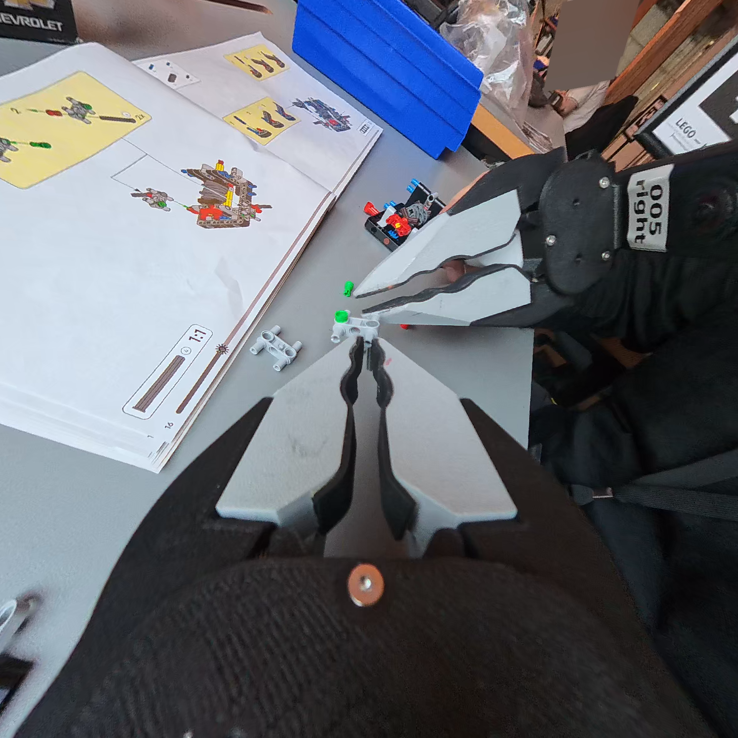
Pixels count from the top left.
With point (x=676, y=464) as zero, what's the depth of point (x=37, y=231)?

-9.4cm.

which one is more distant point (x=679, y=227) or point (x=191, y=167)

Point (x=191, y=167).

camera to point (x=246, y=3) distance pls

46.6cm.

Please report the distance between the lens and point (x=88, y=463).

12.1cm.

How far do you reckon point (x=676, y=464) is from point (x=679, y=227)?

20.3cm.

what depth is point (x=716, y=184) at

12.3cm.

